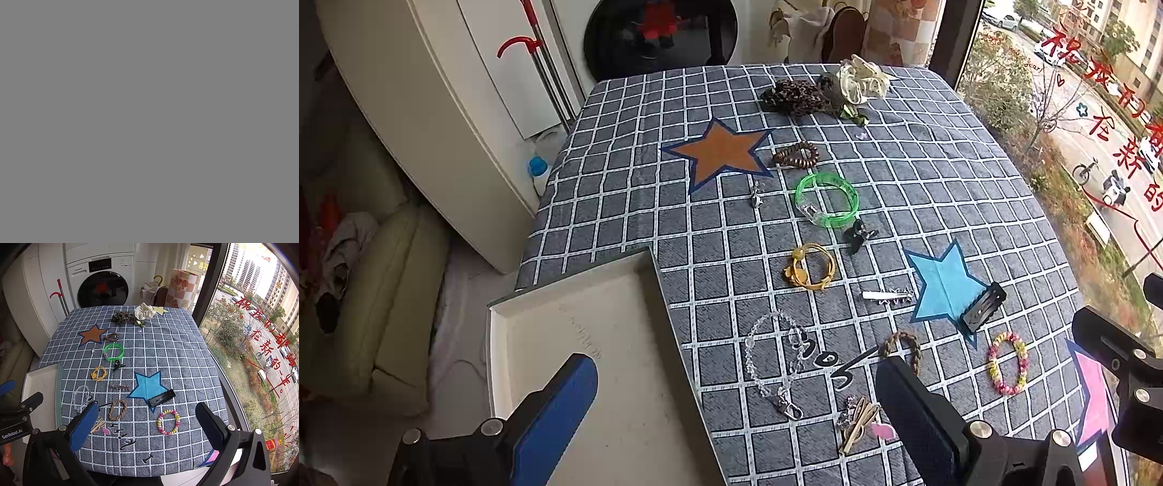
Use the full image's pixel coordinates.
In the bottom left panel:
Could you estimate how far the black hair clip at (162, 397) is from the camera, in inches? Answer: About 12.8 inches
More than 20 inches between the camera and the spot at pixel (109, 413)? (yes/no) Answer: No
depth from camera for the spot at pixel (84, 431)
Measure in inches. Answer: About 2.9 inches
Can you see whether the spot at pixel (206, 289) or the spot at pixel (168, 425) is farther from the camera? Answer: The spot at pixel (206, 289)
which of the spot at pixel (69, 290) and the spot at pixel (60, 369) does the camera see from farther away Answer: The spot at pixel (69, 290)
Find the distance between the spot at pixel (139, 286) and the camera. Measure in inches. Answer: About 37.5 inches
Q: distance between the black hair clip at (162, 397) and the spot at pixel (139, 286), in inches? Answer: About 44.6 inches
